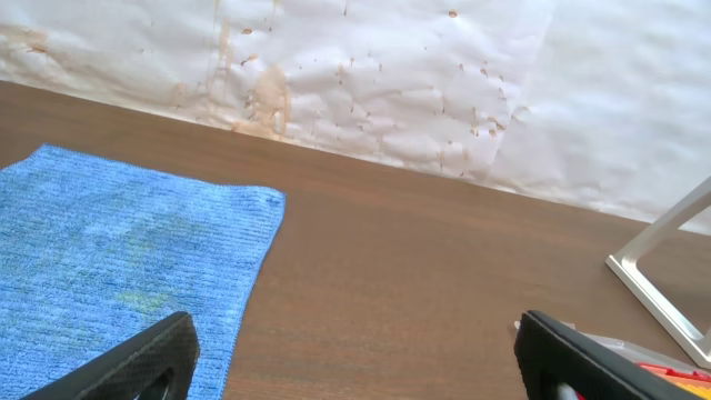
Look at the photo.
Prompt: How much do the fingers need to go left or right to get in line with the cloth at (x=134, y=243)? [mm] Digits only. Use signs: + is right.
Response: -207

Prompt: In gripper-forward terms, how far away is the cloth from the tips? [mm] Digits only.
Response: 191

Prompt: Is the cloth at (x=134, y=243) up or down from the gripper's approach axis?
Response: down

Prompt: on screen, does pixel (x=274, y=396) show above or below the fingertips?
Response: below

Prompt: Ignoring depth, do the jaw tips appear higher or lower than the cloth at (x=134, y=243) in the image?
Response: lower

